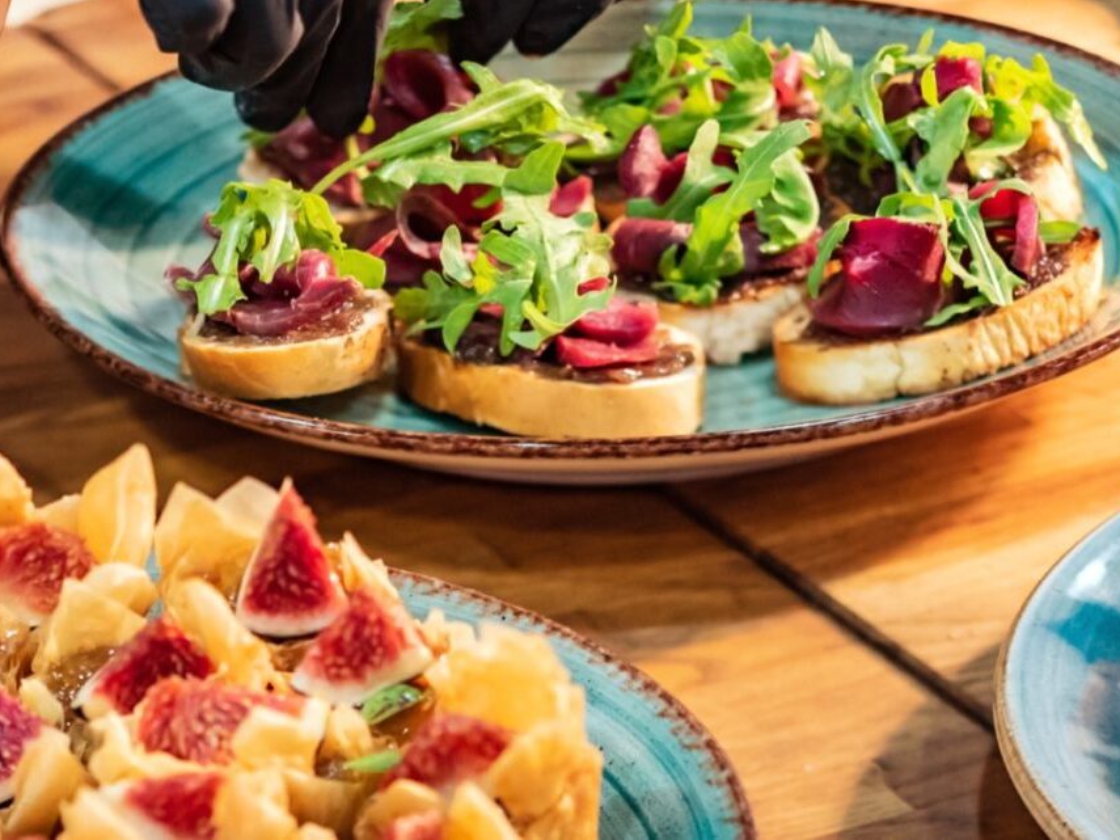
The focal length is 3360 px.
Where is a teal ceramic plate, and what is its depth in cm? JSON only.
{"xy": [190, 146], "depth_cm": 95.5}
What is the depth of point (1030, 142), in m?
0.89
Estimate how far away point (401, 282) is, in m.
0.86
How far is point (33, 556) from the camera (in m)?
0.65
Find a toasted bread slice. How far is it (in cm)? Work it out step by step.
Pixel: (941, 345)
Edges: (780, 387), (1099, 294)
Size in the image = sqrt((1099 - 780)^2 + (387 - 294)^2) = 332 px
True size ≈ 8.1 cm
Distance from the camera = focal length * true size / size in the image = 3360 * 8.1 / 332 = 82.0 cm
